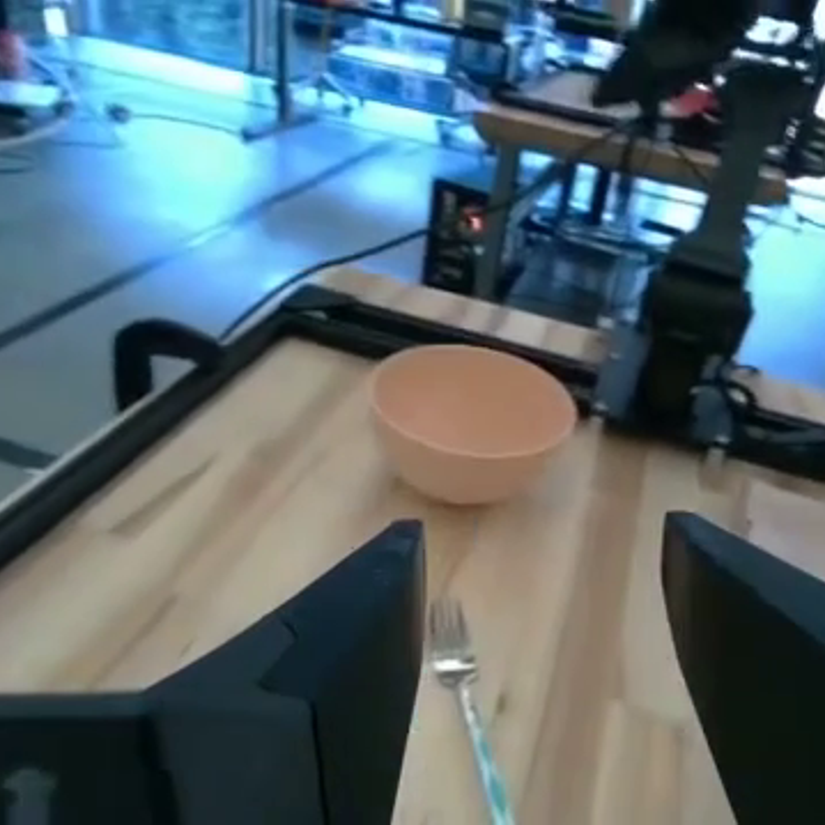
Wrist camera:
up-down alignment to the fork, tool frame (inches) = 8.7 down
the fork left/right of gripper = left
